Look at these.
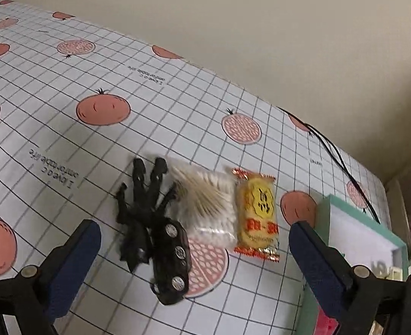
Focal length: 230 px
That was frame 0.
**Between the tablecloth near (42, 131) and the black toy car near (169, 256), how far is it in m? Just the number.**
0.201

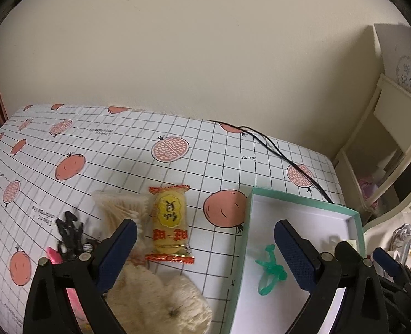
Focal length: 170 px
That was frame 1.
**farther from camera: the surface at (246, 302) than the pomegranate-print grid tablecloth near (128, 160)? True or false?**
false

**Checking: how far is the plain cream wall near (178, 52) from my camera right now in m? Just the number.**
0.330

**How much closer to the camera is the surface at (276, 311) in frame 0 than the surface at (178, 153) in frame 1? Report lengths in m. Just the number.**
0.095

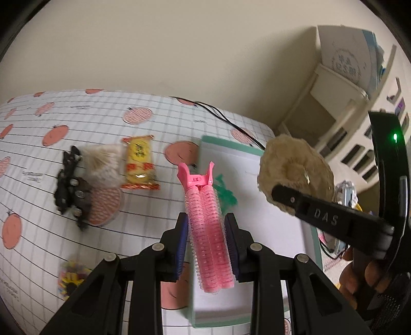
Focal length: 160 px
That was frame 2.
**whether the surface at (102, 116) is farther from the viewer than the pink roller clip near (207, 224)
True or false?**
true

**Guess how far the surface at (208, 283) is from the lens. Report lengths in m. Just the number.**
0.096

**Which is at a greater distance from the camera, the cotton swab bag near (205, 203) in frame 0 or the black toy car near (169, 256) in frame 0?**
cotton swab bag

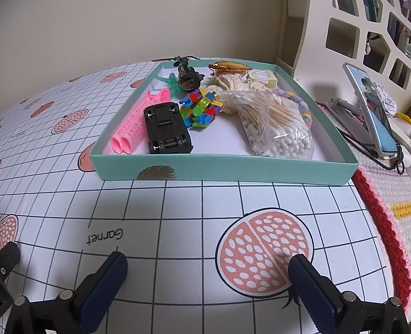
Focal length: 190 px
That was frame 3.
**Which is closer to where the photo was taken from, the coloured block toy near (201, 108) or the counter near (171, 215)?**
counter

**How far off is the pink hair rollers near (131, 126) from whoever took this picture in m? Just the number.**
0.174

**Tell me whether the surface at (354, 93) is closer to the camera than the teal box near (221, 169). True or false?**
false

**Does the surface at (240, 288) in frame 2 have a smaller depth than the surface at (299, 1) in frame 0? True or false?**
true

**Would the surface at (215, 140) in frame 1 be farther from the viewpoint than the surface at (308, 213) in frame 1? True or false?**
true

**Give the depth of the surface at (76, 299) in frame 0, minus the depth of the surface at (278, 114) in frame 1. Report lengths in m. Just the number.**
-0.244

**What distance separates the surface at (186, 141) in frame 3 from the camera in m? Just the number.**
0.158

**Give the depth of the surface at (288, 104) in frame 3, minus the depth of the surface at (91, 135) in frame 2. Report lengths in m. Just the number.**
-0.062

